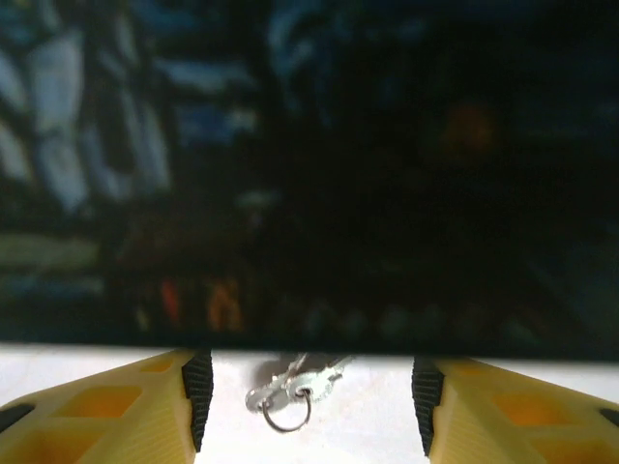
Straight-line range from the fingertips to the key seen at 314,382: 1 in.
